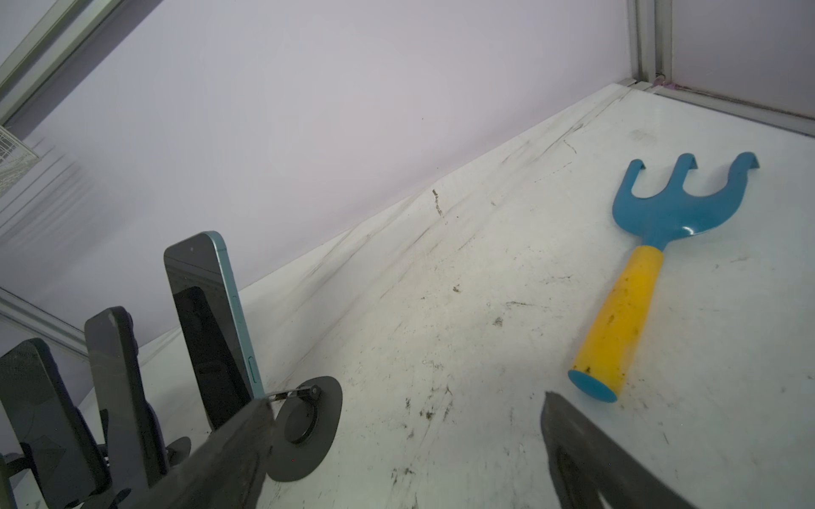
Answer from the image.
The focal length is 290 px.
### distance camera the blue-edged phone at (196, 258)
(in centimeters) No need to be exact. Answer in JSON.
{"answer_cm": 20}

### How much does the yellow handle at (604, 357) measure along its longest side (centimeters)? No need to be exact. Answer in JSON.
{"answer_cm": 10}

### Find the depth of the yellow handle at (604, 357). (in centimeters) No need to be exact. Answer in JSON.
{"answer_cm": 16}

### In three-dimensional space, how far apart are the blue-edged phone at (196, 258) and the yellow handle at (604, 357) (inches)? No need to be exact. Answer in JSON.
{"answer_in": 11}

